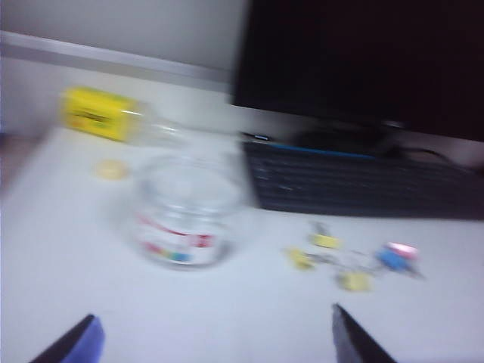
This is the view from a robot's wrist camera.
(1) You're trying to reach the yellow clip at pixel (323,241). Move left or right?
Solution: right
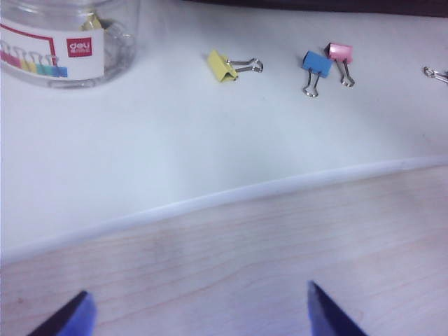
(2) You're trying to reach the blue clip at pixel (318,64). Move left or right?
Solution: right
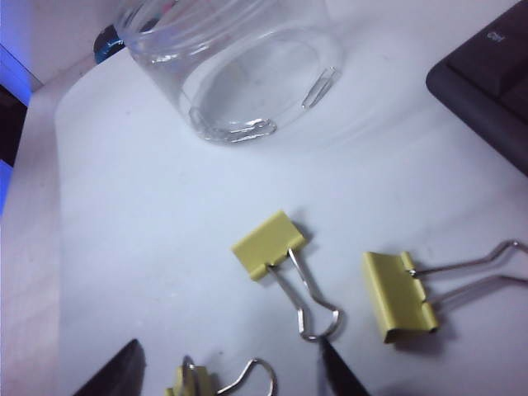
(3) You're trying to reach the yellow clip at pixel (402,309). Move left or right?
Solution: right
